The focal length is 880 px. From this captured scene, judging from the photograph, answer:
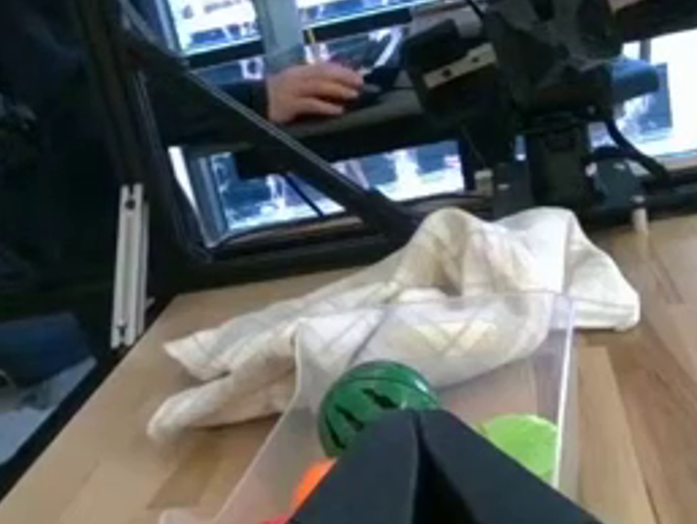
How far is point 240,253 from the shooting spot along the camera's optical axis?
841 mm

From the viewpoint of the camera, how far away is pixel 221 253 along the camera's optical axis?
837 mm

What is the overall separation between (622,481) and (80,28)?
0.546 meters

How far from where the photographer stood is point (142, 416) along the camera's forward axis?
0.574 metres

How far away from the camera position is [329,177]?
2.497 ft

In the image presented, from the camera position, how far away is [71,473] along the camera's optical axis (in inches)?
20.50

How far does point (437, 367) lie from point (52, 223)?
576mm

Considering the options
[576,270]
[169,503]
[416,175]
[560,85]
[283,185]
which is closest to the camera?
[169,503]

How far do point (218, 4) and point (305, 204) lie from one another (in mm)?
2859

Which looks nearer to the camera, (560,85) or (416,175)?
(560,85)

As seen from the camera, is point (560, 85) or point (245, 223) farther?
point (245, 223)

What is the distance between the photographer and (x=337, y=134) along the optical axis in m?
1.168

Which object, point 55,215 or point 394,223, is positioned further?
point 55,215

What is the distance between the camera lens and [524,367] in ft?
1.724

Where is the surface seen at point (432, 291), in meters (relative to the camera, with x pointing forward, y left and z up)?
(0.568, -0.054, -0.020)

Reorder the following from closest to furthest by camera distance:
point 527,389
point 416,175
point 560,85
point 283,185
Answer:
point 527,389 → point 560,85 → point 283,185 → point 416,175

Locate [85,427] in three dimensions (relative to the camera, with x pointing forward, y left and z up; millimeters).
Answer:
(578, 175, -110)

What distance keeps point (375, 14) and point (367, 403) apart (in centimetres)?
329.3

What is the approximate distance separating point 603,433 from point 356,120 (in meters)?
0.776

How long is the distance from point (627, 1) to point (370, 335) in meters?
0.271

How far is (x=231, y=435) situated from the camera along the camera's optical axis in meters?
0.523

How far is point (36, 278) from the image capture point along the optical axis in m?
0.874

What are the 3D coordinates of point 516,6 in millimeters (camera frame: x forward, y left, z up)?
(562, -105, 160)
